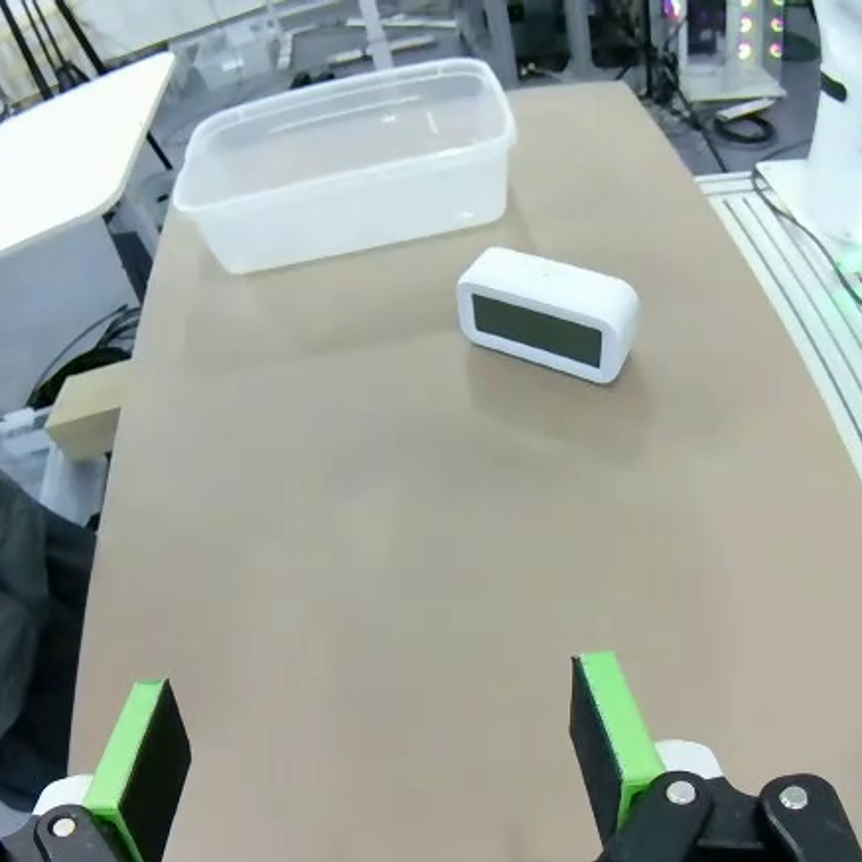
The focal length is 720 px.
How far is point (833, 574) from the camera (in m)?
0.411
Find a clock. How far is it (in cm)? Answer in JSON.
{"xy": [563, 316], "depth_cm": 50.3}
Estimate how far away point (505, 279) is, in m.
0.522
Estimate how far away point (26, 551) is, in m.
0.631
